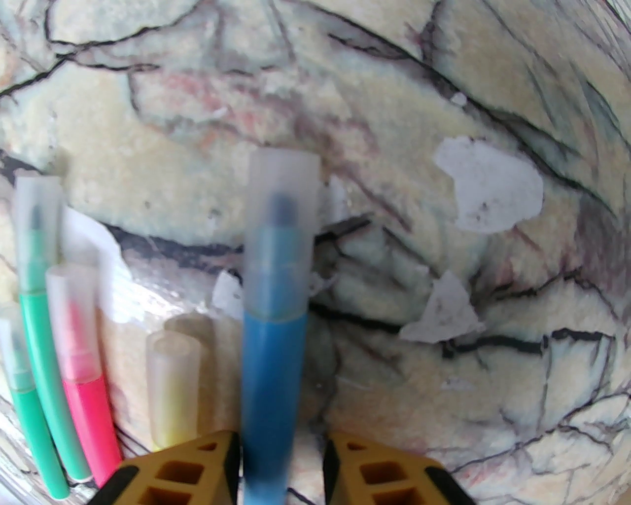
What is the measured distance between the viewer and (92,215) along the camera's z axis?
3.30 inches

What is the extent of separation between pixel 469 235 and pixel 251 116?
62 millimetres

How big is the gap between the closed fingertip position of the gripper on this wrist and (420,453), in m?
0.049

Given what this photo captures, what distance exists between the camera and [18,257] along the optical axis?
77 millimetres

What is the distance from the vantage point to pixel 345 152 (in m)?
0.074

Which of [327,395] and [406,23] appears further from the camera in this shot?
[327,395]

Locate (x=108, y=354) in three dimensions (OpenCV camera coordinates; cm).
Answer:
(-5.8, 3.2, 9.3)

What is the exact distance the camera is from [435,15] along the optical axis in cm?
6.2

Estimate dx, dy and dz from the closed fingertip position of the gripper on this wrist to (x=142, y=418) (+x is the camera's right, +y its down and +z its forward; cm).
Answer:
(-5.2, 0.9, 0.8)

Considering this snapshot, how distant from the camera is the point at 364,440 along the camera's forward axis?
0.075m

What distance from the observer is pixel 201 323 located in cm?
8.7

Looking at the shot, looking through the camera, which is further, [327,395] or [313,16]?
[327,395]

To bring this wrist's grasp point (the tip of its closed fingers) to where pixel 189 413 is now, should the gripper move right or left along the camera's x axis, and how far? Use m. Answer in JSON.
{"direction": "left", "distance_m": 0.030}

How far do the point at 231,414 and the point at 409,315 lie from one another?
0.197 ft

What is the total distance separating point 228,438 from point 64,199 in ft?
0.280

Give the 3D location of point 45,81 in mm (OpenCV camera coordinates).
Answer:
(-81, -59, 76)

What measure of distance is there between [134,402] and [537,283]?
13.5 cm

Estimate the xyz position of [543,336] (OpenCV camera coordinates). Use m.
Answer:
(0.083, 0.026, 0.077)

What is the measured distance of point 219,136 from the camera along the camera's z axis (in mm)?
76

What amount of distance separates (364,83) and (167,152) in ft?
0.169

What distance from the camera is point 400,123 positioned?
70 millimetres

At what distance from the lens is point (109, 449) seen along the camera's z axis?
9.4 cm

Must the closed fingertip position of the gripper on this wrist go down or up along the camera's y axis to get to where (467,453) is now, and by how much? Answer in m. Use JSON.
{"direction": "down", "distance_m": 0.024}

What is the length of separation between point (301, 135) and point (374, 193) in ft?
0.072
